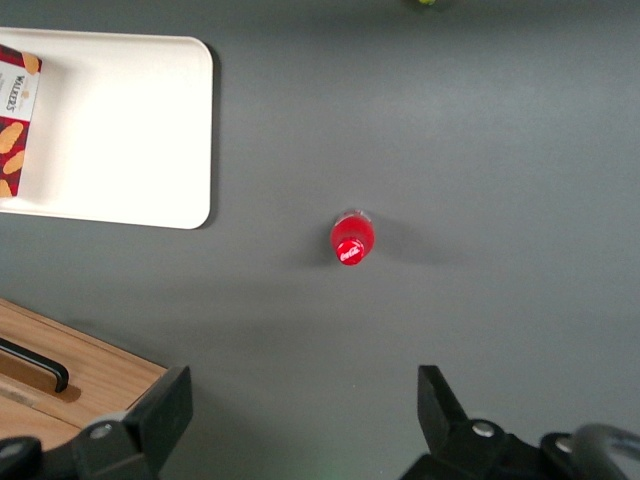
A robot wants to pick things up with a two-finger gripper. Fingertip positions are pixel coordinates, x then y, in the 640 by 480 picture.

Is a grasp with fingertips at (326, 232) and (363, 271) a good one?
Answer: Yes

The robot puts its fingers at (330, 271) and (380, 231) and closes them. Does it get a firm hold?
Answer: Yes

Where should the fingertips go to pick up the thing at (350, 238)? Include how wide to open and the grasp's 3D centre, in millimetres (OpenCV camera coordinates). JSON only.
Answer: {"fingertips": [[324, 238], [372, 242]], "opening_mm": 54, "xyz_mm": [26, 0, 426]}

